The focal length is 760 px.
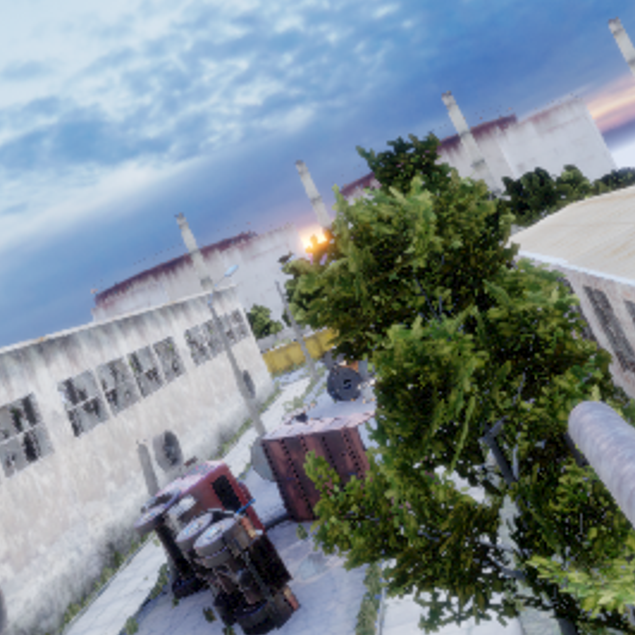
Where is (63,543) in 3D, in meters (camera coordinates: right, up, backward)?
(-10.01, -8.51, -30.18)

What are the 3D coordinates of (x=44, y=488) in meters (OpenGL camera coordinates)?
(-10.84, -6.51, -30.09)

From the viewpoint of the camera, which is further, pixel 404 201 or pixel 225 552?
pixel 225 552

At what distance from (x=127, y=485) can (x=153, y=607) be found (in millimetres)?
10789

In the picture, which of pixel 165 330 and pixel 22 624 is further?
pixel 165 330

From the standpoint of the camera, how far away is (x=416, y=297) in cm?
1182

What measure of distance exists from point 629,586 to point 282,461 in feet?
66.7

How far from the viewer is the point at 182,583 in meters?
27.0

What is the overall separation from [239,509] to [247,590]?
5.14 m

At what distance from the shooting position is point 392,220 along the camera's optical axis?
10806 mm

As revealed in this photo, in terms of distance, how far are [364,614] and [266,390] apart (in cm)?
4570

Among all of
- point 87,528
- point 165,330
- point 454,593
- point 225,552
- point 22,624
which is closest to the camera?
point 454,593

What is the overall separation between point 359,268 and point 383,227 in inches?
577

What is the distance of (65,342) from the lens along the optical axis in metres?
35.5

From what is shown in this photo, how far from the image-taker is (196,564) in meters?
25.2

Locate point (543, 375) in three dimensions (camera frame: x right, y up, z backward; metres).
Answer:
(2.92, -0.68, -11.05)

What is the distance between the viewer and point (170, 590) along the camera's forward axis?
2761cm

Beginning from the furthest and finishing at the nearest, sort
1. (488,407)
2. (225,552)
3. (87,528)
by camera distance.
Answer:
(87,528) → (225,552) → (488,407)

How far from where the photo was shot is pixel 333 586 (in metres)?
22.8

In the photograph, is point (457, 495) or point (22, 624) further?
point (22, 624)

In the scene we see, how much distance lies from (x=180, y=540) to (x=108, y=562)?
1209 cm

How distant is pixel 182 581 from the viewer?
27236 mm

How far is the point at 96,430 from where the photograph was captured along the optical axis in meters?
35.6
